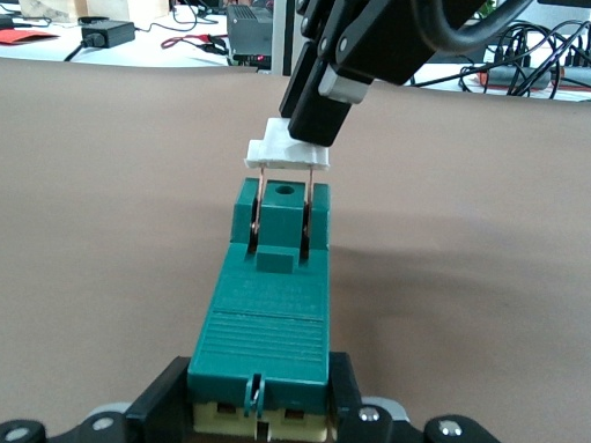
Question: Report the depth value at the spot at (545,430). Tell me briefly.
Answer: The camera is separated from the spot at (545,430) by 6.1 inches.

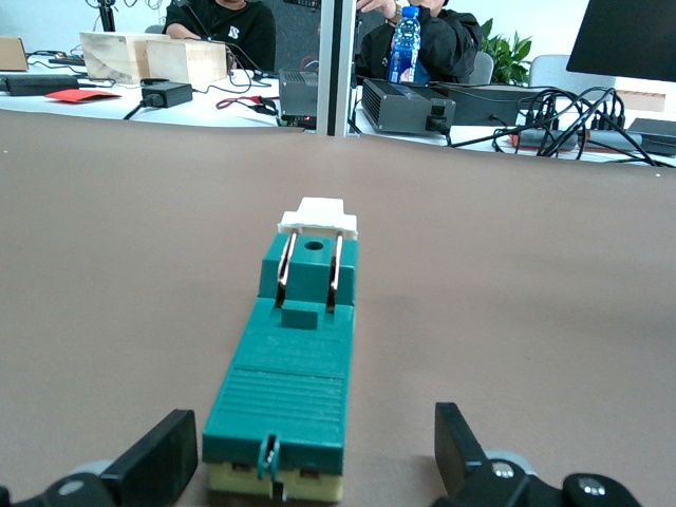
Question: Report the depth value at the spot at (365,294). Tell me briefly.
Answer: The camera is separated from the spot at (365,294) by 9.3 inches.

